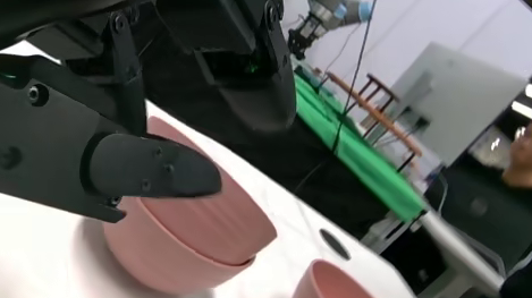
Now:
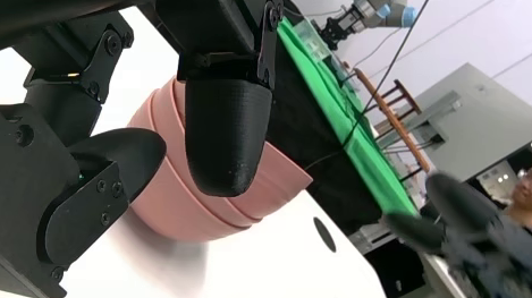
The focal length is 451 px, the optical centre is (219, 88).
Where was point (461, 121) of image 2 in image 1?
[440, 100]
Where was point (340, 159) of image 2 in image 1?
[333, 164]
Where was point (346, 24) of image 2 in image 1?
[308, 32]
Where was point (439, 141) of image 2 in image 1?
[424, 123]
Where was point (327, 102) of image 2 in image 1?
[307, 112]
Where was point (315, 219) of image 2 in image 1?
[322, 231]
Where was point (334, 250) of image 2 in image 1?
[348, 259]
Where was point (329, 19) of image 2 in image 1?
[290, 31]
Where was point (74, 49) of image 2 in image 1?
moved
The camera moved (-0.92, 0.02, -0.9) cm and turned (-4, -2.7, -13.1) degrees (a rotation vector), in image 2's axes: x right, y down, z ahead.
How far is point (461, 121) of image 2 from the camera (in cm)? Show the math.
Match in image 1: (440, 100)
Lens distortion: small
Corrected for the turn = (440, 100) rotated by (4, 2.7, 13.1) degrees = (461, 122)
Parallax in y = 122 - 121 = 1 px, too small to triangulate
Estimated depth ~ 172.3 cm
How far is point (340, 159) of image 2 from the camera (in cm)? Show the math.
Match in image 1: (333, 164)
Lens distortion: small
Corrected for the turn = (333, 164) rotated by (4, 2.7, 13.1) degrees = (338, 159)
Parallax in x = 338 - 340 = -2 px, too small to triangulate
Estimated depth ~ 112.8 cm
